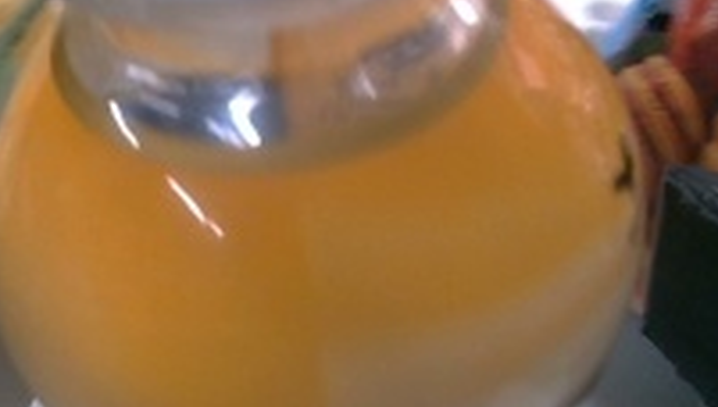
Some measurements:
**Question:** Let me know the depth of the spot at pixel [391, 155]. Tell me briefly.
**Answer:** The camera is 0.067 metres from the spot at pixel [391, 155].

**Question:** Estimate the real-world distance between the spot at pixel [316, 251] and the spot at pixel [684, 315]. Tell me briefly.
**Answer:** My estimate is 0.053 metres.

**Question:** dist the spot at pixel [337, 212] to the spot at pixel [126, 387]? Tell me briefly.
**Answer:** I get 0.023 metres.

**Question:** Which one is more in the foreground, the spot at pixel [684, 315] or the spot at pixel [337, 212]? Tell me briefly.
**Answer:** The spot at pixel [337, 212] is closest.

